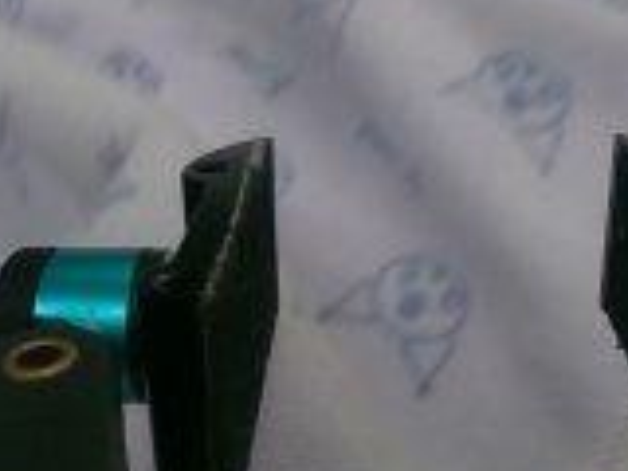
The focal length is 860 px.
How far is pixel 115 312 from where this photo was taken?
7.9 centimetres

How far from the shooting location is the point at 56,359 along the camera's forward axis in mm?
71

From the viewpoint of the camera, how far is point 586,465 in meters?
0.13

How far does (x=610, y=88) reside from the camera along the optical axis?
0.594 ft

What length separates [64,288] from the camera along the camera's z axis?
8.1cm

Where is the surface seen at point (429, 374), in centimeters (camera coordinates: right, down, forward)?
(2.0, 2.4, 14.8)

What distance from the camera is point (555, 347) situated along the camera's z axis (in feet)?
0.47

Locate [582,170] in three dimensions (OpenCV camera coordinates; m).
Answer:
(0.055, -0.013, 0.171)

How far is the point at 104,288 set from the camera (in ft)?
0.26

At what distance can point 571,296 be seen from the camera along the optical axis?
0.15 metres

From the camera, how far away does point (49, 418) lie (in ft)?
0.20
